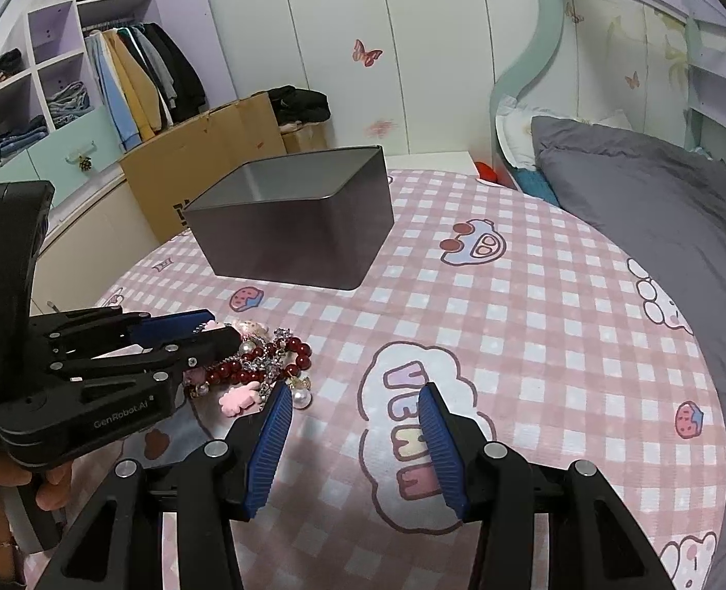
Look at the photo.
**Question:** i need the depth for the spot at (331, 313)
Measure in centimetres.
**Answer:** ~19.5 cm.

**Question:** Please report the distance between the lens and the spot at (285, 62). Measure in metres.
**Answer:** ~1.068 m.

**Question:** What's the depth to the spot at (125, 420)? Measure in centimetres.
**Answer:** ~8.3 cm.

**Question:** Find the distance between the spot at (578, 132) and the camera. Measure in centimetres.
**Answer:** ~81.4 cm.

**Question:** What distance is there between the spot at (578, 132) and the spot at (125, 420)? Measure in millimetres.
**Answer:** ~1270 mm.

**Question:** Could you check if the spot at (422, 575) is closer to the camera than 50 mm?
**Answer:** No.

